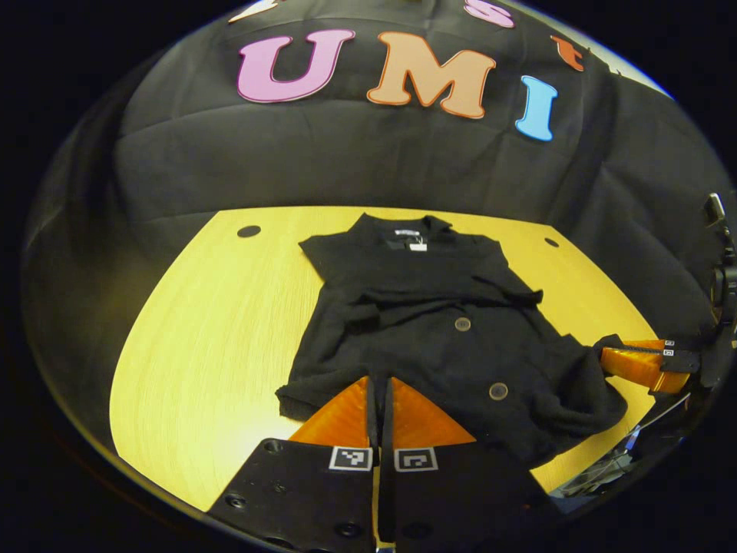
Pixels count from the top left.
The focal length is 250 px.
Checking: how far is the yellow wooden tabletop at <200, 346> from point <517, 162>?
0.906 m.
Say the depth of point <540, 203>.
0.685 m.
distance point <527, 209> and the black garment at <431, 338>
0.751 m.
i need the depth for the black garment at <431, 338>
0.258 m.
